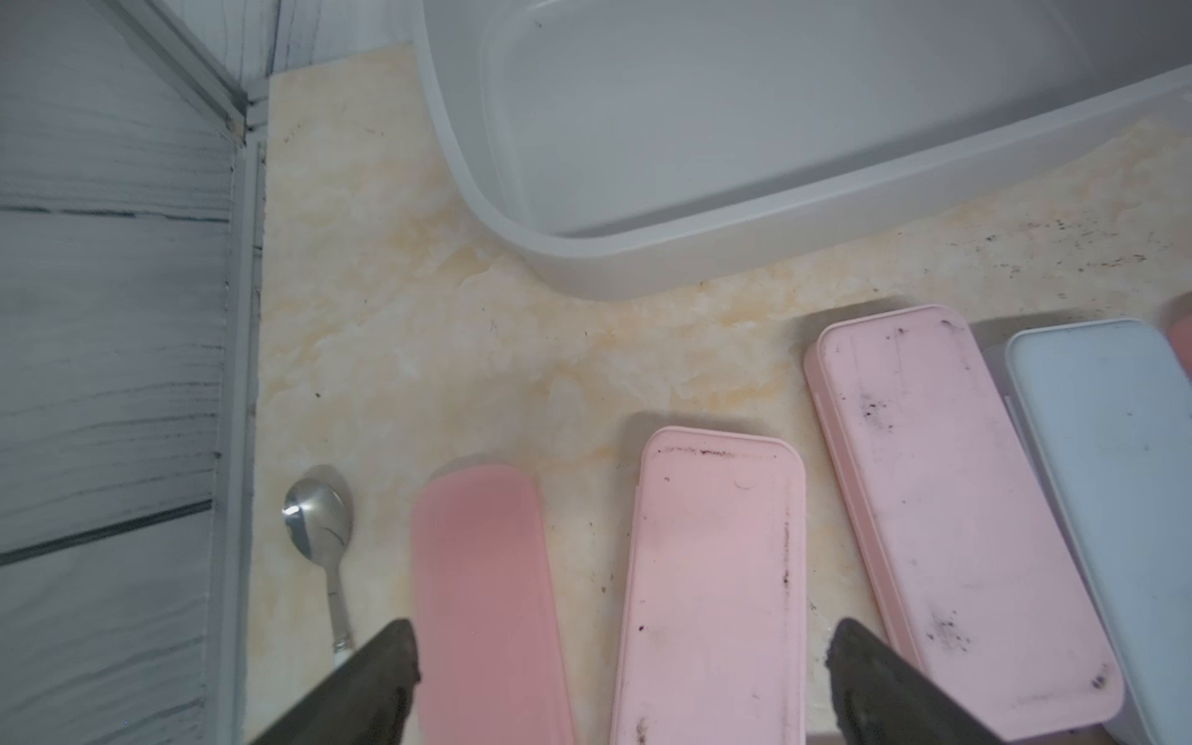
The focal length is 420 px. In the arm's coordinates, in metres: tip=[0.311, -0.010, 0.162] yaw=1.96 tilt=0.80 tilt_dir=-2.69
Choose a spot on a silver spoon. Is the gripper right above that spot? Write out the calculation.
Silver spoon: pixel (318, 516)
Where the gripper would land: (623, 575)
Error right in the picture ~ -0.176 m
Error up in the picture ~ 0.029 m
Picture right, in the arm's axes = (cos(yaw), sin(yaw)) = (cos(1.96), sin(1.96)) = (-0.379, 0.925)
Picture up, in the arm's axes = (-sin(yaw), cos(yaw)) = (-0.925, -0.379)
Move = error right * picture right + error up * picture up = -0.176 * (-0.379, 0.925) + 0.029 * (-0.925, -0.379) = (0.040, -0.174) m
Goal = tip + move = (0.311, -0.010) + (0.040, -0.174) = (0.351, -0.184) m
Distance to move = sqrt(0.040**2 + (-0.174)**2) = 0.179 m
Lined up (within 0.02 m)? 0.179 >= 0.02, so no
